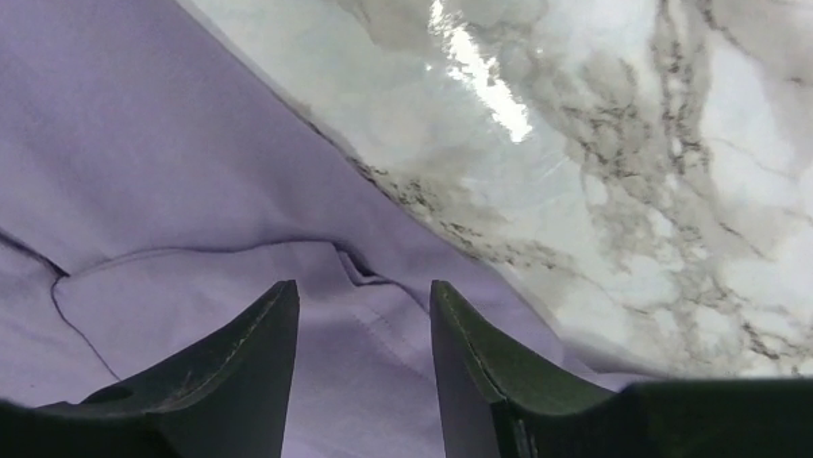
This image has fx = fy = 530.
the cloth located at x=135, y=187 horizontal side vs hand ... Left.
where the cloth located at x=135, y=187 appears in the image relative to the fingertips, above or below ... Above.
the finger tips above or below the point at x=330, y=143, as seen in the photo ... Below.
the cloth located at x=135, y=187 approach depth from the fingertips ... 0.04 m.
